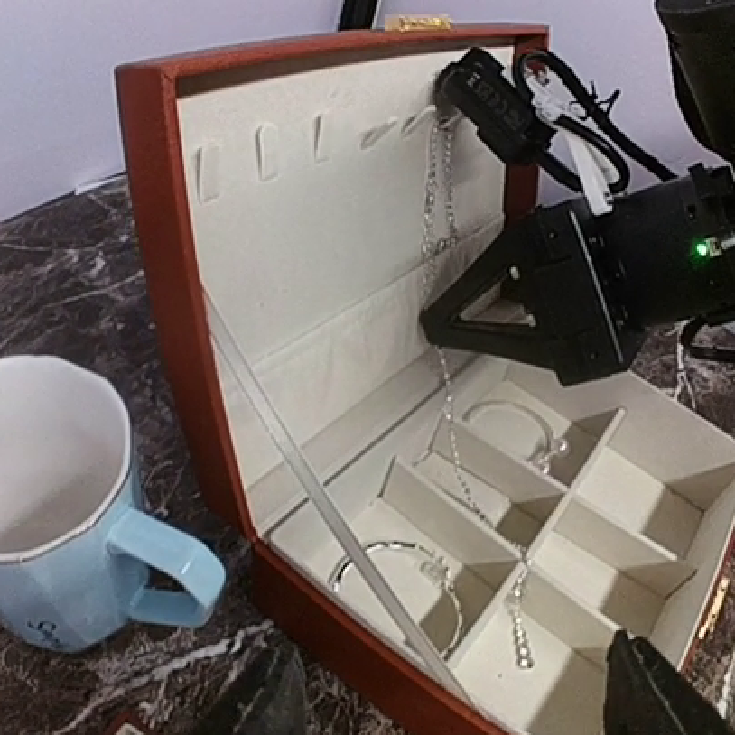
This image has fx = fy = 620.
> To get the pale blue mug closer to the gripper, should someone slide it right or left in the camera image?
Right
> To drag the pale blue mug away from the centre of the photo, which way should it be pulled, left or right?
Left
